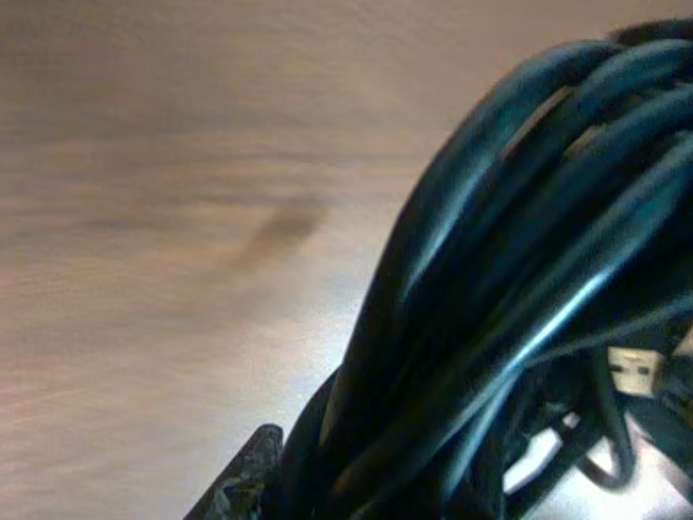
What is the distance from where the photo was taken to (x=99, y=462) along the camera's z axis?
257 millimetres

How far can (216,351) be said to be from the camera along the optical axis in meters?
0.28

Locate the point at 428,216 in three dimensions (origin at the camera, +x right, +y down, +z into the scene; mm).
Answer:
(11, -6, 79)

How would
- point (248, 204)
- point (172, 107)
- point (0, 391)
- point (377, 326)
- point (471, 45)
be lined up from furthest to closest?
1. point (471, 45)
2. point (248, 204)
3. point (172, 107)
4. point (0, 391)
5. point (377, 326)

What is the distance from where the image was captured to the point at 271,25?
0.946 feet

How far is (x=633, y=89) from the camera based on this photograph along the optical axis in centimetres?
8.6

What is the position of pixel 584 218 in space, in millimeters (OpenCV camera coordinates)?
(33, -6, 79)

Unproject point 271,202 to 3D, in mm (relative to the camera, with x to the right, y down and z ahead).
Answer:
(-38, -29, 293)

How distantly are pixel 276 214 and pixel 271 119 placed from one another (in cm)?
4.8

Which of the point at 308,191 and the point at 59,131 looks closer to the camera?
the point at 59,131

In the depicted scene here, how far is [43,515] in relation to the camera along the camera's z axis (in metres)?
0.25

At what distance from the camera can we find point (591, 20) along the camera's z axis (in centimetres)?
41.4

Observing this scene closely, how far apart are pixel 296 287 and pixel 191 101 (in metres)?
0.10

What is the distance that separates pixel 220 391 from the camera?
0.28 metres

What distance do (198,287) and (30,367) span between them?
0.254ft

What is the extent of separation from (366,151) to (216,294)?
4.51 inches

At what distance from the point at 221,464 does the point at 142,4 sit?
220mm

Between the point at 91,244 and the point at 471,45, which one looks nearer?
the point at 91,244

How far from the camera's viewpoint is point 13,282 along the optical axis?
0.24 meters

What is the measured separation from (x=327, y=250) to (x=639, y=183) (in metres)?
0.24

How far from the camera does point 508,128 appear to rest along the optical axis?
8.1 centimetres

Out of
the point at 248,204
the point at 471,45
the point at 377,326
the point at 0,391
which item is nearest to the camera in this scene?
the point at 377,326

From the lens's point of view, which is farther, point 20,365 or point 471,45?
point 471,45
